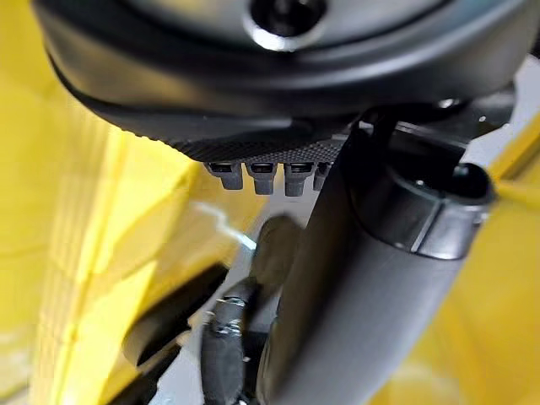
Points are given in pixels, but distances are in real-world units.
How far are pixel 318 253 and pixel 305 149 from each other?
37 mm

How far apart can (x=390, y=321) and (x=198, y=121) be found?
2.54 inches

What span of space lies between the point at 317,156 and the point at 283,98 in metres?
0.05

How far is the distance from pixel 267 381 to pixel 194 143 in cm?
9.0

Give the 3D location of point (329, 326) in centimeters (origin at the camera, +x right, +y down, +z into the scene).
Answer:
(1.3, 3.1, 6.8)

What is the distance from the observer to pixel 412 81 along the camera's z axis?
0.04 m

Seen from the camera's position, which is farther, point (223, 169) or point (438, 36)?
point (223, 169)

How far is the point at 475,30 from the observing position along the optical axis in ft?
0.12

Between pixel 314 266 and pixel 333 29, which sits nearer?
pixel 333 29

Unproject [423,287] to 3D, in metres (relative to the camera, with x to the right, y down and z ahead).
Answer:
(0.031, 0.016, 0.056)

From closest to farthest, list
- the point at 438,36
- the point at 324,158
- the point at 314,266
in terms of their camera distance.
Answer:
the point at 438,36
the point at 314,266
the point at 324,158

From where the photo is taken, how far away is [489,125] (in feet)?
0.16

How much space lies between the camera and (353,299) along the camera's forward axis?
2.41 inches

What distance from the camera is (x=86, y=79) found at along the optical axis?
1.96 inches

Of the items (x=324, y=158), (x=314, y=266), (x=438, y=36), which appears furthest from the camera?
(x=324, y=158)

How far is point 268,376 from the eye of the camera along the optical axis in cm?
9.6

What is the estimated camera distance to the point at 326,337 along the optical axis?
0.229ft

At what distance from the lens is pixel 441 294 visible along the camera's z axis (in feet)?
0.19

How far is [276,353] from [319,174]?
3.71 inches

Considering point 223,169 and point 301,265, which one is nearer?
point 301,265

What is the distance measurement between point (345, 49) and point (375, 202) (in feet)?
0.09

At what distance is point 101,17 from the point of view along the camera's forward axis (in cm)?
4.1

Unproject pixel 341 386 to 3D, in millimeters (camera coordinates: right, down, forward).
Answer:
(18, 52, 77)
